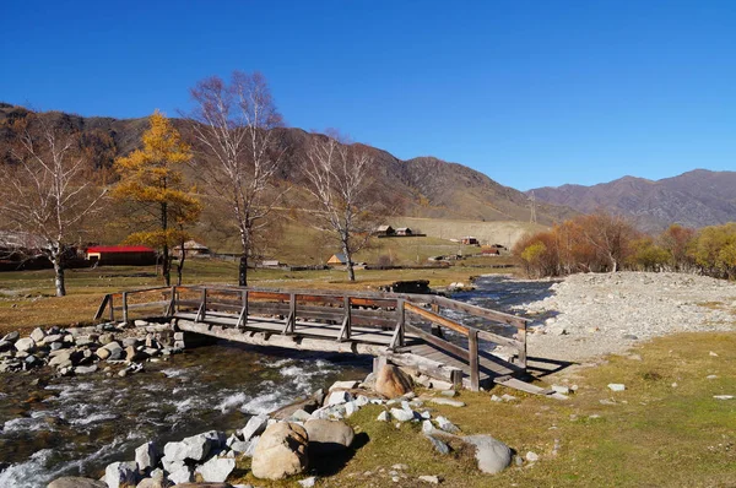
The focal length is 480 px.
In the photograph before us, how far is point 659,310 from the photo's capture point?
87.2 feet

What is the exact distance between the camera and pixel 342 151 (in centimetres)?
4609

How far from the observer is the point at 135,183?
36250 millimetres

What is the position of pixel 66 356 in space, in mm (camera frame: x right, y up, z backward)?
(-11812, -4402, -18953)

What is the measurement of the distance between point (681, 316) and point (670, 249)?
62.9 meters

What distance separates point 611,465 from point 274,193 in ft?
122

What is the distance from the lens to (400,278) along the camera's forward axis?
5353 centimetres

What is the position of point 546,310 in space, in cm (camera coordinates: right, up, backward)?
(1188, -445, -3216)

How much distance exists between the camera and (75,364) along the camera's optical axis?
745 inches

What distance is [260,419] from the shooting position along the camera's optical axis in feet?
31.5

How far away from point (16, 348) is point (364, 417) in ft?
58.6

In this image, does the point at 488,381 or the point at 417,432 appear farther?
the point at 488,381

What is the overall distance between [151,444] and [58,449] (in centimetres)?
387

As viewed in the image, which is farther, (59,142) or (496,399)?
(59,142)

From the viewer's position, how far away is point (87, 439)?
11609 millimetres

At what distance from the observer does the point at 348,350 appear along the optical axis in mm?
15711

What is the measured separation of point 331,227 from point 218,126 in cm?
1751

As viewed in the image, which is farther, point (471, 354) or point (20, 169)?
point (20, 169)

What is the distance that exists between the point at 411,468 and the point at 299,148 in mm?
41626

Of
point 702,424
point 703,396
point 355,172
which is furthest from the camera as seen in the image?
point 355,172

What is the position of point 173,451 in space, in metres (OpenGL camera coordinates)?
(-3.46, -3.70, -8.60)

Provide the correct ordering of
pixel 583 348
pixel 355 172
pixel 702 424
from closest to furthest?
pixel 702 424, pixel 583 348, pixel 355 172

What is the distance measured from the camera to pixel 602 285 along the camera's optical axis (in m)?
49.2
